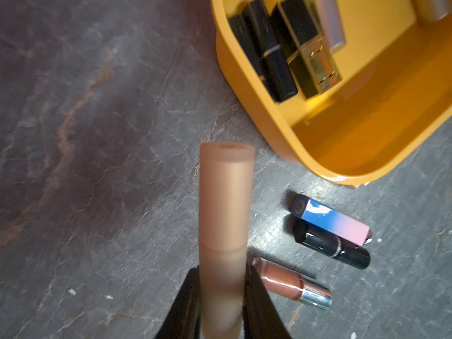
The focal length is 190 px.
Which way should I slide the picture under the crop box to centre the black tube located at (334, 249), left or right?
left

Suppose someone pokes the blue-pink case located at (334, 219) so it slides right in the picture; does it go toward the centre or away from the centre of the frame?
away from the centre

